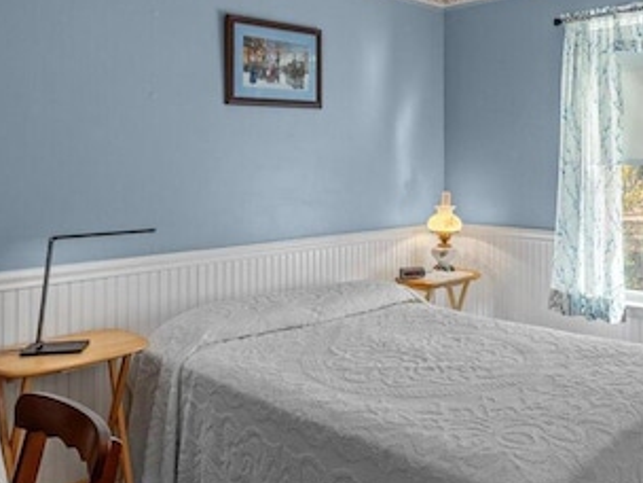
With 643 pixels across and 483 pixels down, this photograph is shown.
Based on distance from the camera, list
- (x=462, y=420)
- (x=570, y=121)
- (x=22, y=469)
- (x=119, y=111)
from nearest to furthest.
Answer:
(x=22, y=469)
(x=462, y=420)
(x=119, y=111)
(x=570, y=121)

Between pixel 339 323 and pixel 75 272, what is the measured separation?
117 centimetres

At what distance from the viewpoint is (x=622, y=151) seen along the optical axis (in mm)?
3570

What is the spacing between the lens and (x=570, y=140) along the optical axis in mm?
3704

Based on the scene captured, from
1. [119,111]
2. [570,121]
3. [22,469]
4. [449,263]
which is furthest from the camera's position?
[449,263]

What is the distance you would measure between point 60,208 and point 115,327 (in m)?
0.58

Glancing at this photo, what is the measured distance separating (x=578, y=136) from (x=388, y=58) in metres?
1.33

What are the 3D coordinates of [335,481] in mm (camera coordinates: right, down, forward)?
(56, 688, 2021)

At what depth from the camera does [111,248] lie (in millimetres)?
3160

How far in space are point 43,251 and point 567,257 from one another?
2.72 m

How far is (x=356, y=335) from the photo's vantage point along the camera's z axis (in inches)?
118

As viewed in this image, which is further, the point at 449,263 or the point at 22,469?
the point at 449,263

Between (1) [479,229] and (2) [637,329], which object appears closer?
(2) [637,329]

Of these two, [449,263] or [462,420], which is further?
[449,263]

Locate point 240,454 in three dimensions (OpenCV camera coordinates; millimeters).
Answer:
(-253, 705, 2397)

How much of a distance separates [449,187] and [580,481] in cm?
308

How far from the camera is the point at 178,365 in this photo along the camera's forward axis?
274 cm

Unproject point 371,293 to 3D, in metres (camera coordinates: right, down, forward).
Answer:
(0.28, 0.26, 3.54)

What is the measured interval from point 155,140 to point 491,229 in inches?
88.3

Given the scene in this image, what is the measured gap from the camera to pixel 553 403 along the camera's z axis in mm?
2126

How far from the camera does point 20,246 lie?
2918 millimetres

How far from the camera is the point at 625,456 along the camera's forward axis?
1900 millimetres

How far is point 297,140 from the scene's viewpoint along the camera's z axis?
379 cm
